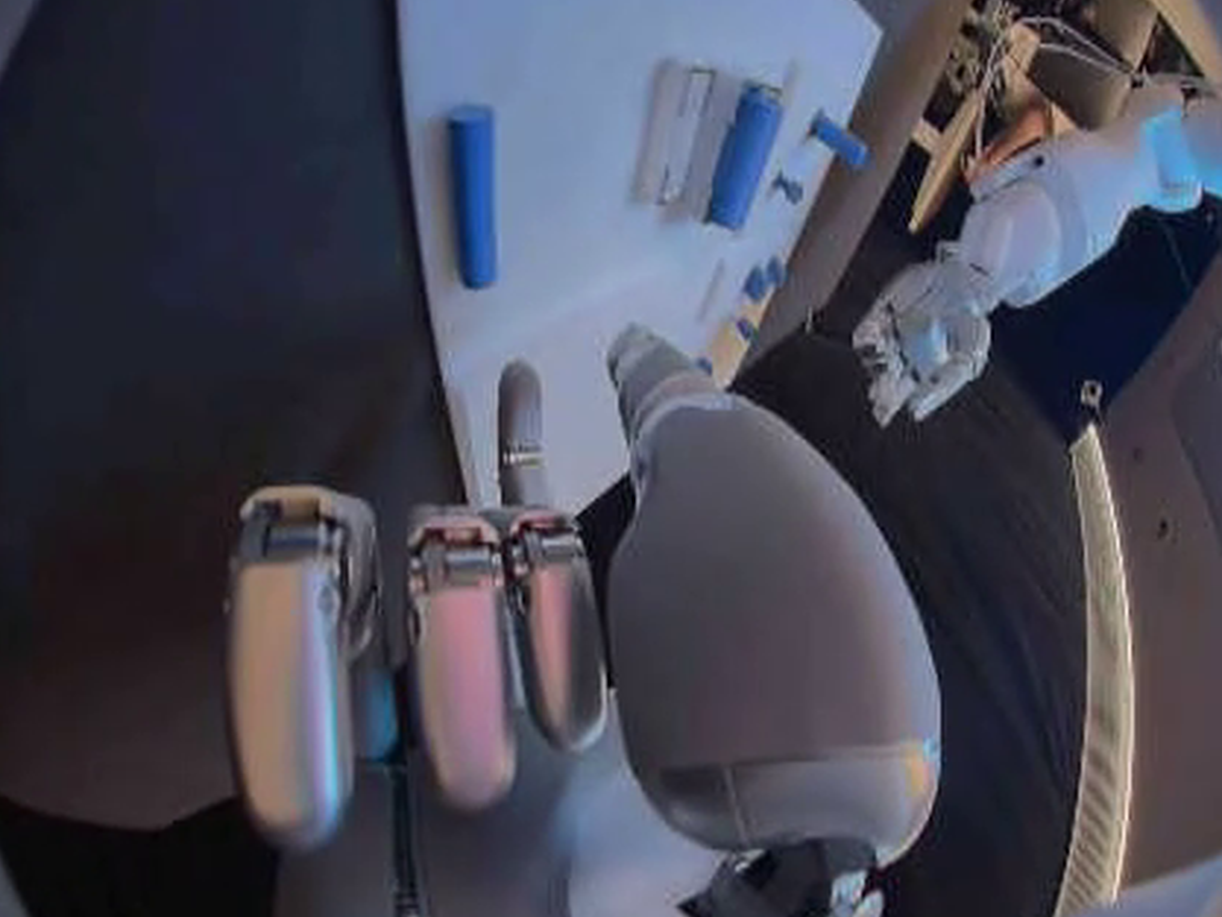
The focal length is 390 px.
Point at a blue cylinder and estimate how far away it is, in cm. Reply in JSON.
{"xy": [470, 130], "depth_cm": 9.1}
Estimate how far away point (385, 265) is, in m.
0.117
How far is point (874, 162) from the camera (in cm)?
39.9
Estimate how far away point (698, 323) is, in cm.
32.0
